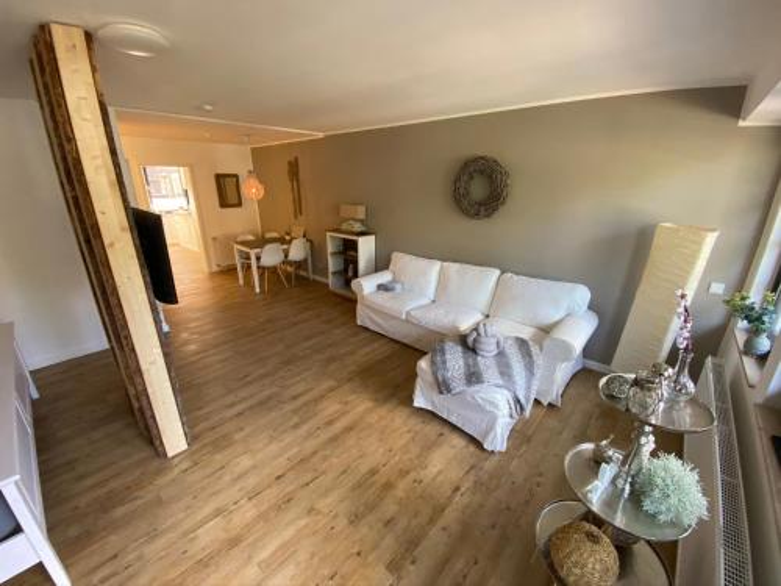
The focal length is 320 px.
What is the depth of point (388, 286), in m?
3.980
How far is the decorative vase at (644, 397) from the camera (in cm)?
127.2
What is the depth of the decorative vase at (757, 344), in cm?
192.3
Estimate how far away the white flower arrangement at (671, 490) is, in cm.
116.5
